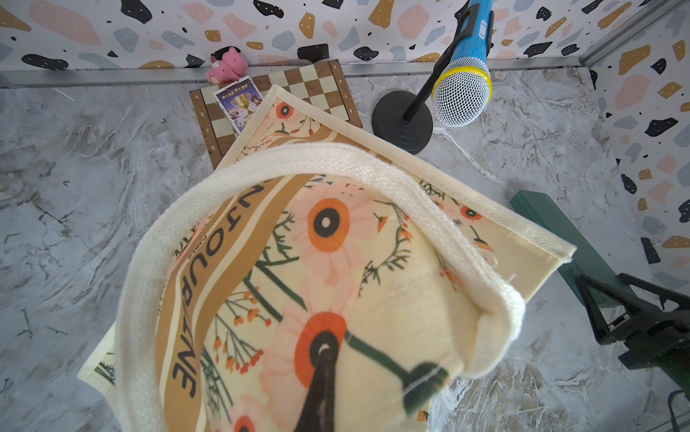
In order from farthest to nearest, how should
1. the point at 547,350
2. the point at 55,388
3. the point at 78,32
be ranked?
the point at 547,350
the point at 78,32
the point at 55,388

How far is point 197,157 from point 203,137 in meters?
0.036

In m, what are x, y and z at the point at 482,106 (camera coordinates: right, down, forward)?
(0.131, -0.103, 0.224)

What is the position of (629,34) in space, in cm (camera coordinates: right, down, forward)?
(60.6, -37.7, 51.1)

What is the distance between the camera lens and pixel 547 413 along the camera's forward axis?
16.52 inches

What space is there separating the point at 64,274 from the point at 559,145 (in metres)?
0.876

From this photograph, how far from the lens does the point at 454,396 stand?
39.2 centimetres

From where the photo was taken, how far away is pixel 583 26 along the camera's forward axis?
48.8 centimetres

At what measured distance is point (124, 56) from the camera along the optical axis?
0.365 m

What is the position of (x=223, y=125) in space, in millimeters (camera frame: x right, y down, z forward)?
(-172, -136, 354)

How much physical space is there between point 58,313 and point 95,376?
122mm

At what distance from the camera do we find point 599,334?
11.67 inches

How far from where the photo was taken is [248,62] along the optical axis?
0.416 meters

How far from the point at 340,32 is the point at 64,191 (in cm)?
46.1

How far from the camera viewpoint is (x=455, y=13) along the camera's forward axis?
1.344 ft

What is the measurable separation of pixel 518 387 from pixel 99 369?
23.63 inches

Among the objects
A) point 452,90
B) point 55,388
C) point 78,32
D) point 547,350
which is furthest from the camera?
point 547,350

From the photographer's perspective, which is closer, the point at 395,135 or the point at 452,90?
the point at 452,90

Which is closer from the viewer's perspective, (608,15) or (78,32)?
(78,32)

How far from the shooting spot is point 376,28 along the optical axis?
40.6 centimetres

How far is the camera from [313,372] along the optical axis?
8.1cm

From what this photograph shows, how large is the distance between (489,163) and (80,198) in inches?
26.24

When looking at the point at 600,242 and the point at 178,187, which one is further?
the point at 600,242
